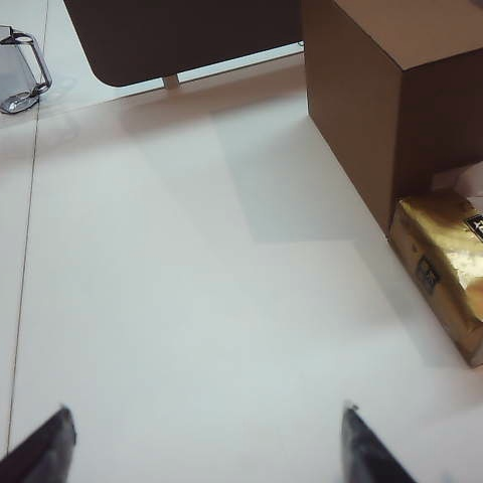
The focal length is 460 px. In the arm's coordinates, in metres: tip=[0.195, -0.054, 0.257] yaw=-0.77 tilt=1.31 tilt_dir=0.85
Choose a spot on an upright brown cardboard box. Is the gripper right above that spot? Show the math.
Upright brown cardboard box: at (403, 101)
Going straight down, the gripper lands: below the image
Gap right in the image ≈ 0.103 m
Gap up in the image ≈ 0.266 m
Image right, in the arm's axes = (cos(yaw), sin(yaw)) = (cos(-0.77), sin(-0.77)) = (0.718, -0.696)
Image up, in the arm's axes = (-sin(yaw), cos(yaw)) = (0.696, 0.718)
Move = gap right × image right + gap up × image up = 0.103 × (0.718, -0.696) + 0.266 × (0.696, 0.718) = (0.259, 0.119) m
New position = tip + move = (0.195, -0.054) + (0.259, 0.119) = (0.454, 0.065) m
Distance to move = √(0.259² + 0.119²) = 0.285 m
Lined up (within 0.02 m)? 0.285 ≥ 0.02, so no
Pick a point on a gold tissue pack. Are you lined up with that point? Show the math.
Gold tissue pack: at (478, 292)
Going straight down, the gripper lands: below the image
Gap right in the image ≈ 0.137 m
Gap up in the image ≈ 0.166 m
Image right, in the arm's axes = (cos(yaw), sin(yaw)) = (cos(-0.77), sin(-0.77)) = (0.718, -0.696)
Image up, in the arm's axes = (-sin(yaw), cos(yaw)) = (0.696, 0.718)
Move = gap right × image right + gap up × image up = 0.137 × (0.718, -0.696) + 0.166 × (0.696, 0.718) = (0.214, 0.024) m
New position = tip + move = (0.195, -0.054) + (0.214, 0.024) = (0.409, -0.030) m
Distance to move = √(0.214² + 0.024²) = 0.215 m
Lined up (within 0.02 m)? 0.215 ≥ 0.02, so no
